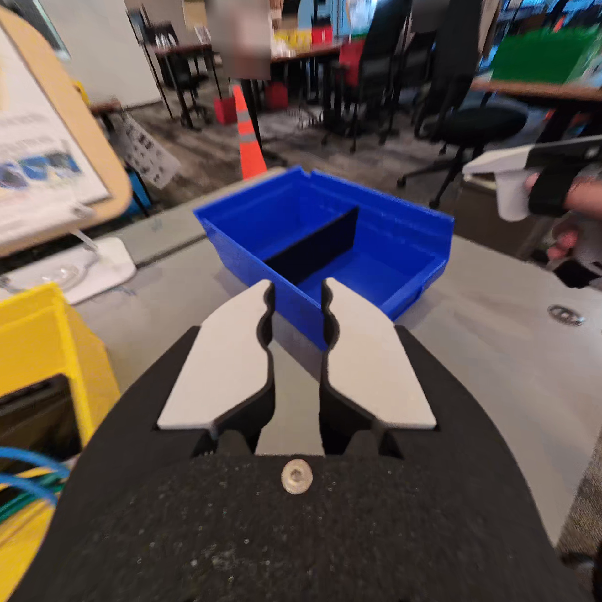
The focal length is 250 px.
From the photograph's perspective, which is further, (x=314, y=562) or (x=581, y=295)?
(x=581, y=295)

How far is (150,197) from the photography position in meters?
2.212

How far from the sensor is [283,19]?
3.473 m

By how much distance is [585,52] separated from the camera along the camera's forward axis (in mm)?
902

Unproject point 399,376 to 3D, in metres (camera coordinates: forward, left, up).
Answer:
(0.074, -0.029, -0.022)

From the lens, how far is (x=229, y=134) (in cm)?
344.6

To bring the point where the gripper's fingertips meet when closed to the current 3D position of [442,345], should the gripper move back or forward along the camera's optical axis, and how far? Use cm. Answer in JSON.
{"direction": "forward", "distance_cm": 16.2}

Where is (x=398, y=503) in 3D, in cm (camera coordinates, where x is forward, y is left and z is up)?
(4.5, -1.7, -3.6)

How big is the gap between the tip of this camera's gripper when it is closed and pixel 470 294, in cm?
32.0

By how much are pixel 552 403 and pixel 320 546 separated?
0.332 meters

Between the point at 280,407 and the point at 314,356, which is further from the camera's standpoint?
the point at 314,356

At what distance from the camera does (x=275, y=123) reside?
361.7 centimetres

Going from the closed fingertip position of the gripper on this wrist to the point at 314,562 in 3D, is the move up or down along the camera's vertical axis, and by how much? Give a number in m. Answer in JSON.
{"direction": "down", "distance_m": 0.050}

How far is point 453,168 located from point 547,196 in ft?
6.273

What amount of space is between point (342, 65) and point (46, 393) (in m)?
2.945

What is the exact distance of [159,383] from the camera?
7.2 centimetres

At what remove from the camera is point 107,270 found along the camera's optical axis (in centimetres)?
44.9

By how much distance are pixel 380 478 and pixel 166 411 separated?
0.053m

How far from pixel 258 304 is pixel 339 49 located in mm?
3274

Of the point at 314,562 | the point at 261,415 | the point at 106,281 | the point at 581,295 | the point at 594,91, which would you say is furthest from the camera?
the point at 594,91

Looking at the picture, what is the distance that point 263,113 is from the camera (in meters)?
4.045

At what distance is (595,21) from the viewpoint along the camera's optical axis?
2.742 metres

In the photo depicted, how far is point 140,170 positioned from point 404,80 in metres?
2.899

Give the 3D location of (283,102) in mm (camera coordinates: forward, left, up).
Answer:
(4082, 276, 3205)

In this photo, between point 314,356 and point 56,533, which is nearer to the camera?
point 56,533

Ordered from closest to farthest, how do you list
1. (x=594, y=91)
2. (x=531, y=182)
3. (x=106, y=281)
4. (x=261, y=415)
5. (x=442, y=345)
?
(x=261, y=415) → (x=531, y=182) → (x=442, y=345) → (x=106, y=281) → (x=594, y=91)

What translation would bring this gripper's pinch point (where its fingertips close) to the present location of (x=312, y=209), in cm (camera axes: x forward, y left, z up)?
(32.7, -2.3, 16.1)
